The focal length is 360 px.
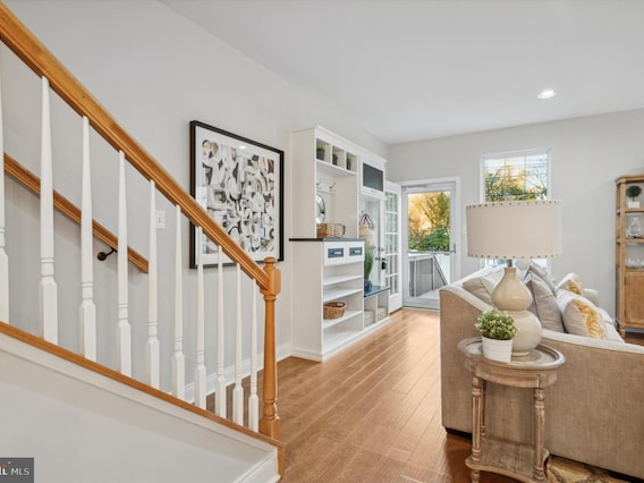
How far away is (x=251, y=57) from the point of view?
310cm

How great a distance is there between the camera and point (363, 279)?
4.26m

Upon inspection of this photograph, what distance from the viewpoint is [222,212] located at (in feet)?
9.07

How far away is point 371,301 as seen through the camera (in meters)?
4.62

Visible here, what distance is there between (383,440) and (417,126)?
4.15 metres

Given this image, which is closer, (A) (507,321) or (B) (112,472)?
(B) (112,472)

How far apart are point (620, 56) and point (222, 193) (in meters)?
3.53

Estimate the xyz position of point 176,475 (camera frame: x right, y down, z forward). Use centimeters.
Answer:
(-51, 82, 127)

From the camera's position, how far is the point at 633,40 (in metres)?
2.86

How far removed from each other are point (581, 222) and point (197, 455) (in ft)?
16.8

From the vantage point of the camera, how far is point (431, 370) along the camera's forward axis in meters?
3.13

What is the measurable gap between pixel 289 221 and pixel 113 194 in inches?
66.9

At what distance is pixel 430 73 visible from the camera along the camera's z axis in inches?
134

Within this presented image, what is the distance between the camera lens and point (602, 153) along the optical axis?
456cm

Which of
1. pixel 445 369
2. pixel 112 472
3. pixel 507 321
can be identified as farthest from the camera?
pixel 445 369

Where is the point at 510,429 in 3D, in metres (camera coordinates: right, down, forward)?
(0.99, 0.99, 1.92)

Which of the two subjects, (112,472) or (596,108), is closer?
(112,472)

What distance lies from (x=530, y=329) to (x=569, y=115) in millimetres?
4079

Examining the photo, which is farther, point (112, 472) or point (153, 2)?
point (153, 2)

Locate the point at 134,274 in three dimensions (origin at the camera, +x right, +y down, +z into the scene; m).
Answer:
(-1.13, 0.20, 2.17)

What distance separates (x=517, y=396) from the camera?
1.90m

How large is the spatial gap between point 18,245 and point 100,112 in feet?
3.51

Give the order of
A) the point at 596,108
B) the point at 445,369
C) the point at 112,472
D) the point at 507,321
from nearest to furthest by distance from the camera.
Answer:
the point at 112,472 → the point at 507,321 → the point at 445,369 → the point at 596,108
